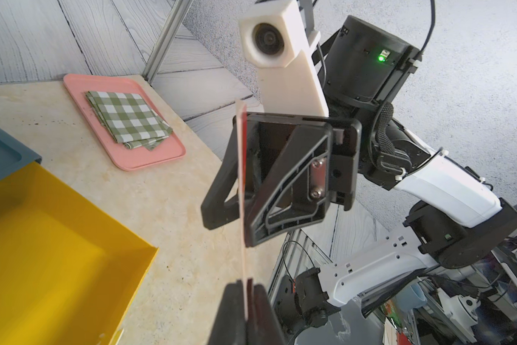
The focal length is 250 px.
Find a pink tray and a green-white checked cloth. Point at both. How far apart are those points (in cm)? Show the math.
Pink tray: pixel (128, 159), depth ≈ 60.2 cm
Green-white checked cloth: pixel (136, 127), depth ≈ 67.0 cm
Difference in the image plane ≈ 7.5 cm
Depth difference = 67.0 − 60.2 = 6.8 cm
Distance = √(difference in the image plane² + depth difference²) = √(7.5² + 6.8²) = 10.1 cm
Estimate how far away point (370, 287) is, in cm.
48.8
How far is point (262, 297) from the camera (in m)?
0.082
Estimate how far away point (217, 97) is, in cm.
86.1
